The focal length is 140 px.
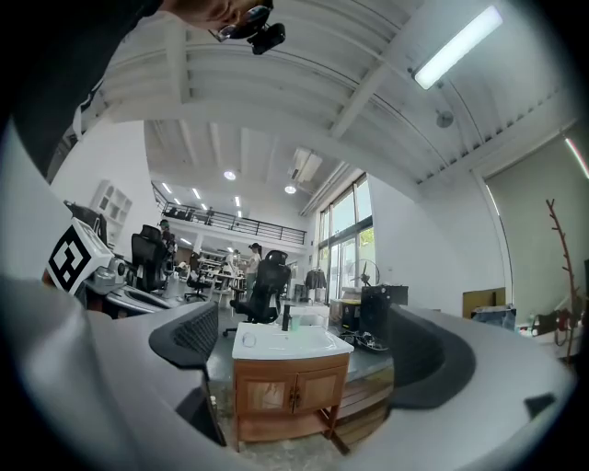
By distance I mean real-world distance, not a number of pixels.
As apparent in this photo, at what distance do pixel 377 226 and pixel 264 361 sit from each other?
3.515 metres

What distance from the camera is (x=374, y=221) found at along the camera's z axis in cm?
333.8

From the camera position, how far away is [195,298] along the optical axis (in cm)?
286.4

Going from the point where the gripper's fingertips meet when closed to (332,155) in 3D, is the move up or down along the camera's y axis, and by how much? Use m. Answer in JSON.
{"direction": "up", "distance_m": 1.165}

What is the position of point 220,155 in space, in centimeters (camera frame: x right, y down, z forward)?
(-389.4, -411.6, 579.9)

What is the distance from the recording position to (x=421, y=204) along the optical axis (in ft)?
6.933

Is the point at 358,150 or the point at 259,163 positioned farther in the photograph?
the point at 259,163

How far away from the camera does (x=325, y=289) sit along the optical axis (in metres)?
5.567

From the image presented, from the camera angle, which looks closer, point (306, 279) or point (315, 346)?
point (315, 346)

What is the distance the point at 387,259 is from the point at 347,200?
10.892ft

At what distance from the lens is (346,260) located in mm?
4669

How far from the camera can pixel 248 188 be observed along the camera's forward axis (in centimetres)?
729.0

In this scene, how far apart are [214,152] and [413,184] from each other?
764.5 cm

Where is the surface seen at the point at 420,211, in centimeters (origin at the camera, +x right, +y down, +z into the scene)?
(230.7, -52.7, 214.2)

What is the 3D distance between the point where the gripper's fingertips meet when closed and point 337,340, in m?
0.913

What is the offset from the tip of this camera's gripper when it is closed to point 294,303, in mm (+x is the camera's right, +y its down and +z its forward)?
(-164, 2731, 5603)

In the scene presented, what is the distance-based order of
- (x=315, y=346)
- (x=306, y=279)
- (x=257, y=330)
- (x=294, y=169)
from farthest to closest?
(x=306, y=279) → (x=294, y=169) → (x=257, y=330) → (x=315, y=346)

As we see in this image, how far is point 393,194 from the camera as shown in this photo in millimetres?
2831

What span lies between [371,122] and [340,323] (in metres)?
3.537

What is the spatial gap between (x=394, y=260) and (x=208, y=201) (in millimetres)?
8568

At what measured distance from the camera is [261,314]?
56.90 inches

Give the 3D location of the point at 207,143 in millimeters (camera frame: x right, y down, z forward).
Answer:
(-4234, -4400, 5054)

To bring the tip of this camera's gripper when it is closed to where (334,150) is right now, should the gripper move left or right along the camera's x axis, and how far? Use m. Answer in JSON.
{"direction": "right", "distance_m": 0.467}

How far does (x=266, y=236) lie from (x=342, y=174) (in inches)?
193.54

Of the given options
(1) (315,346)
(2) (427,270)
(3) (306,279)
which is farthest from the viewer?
(3) (306,279)

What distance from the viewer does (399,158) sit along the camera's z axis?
5.729ft

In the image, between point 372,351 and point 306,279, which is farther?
point 306,279
